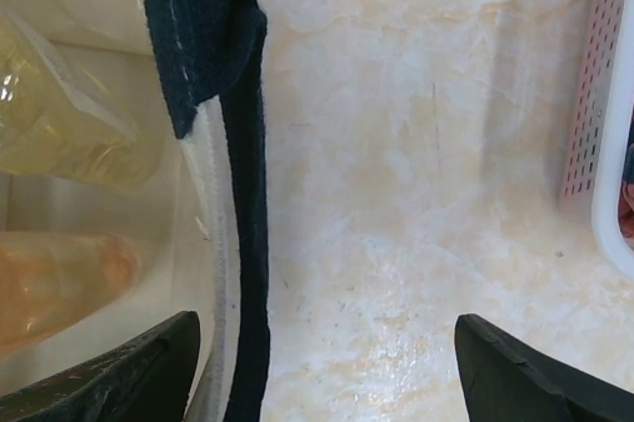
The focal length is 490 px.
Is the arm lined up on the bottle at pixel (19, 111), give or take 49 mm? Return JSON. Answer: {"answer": false}
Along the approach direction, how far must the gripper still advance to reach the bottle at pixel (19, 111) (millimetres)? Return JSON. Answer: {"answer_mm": 77}
